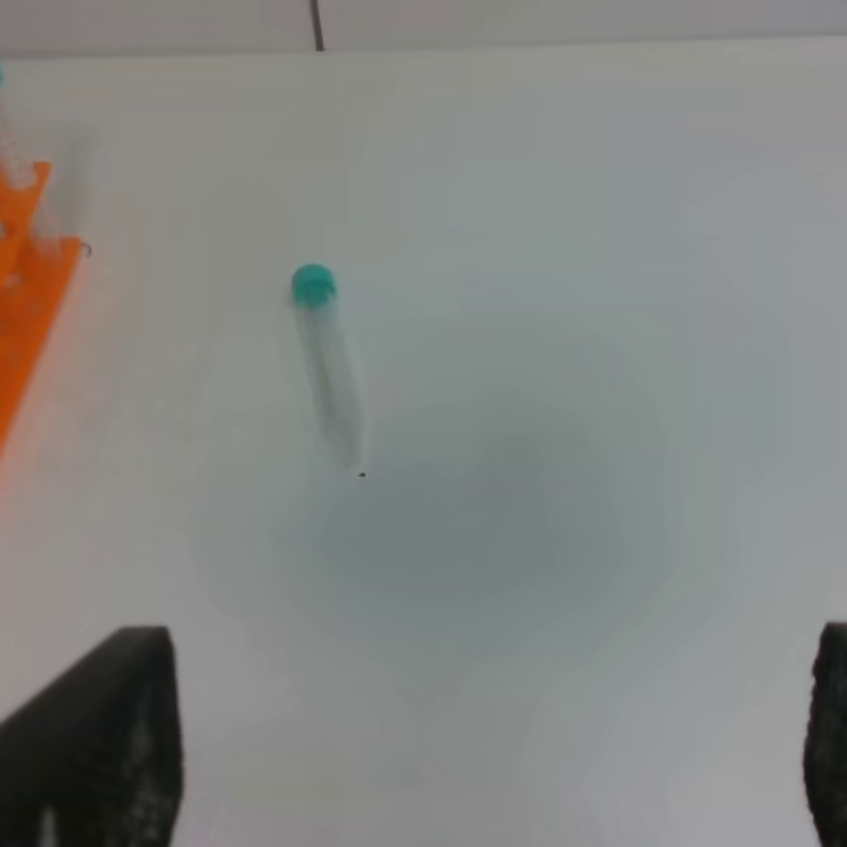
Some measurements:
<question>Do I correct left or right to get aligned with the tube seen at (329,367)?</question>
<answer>Left for the tube seen at (329,367).</answer>
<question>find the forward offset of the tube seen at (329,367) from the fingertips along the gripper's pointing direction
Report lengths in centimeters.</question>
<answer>That'd be 37.4 cm.</answer>
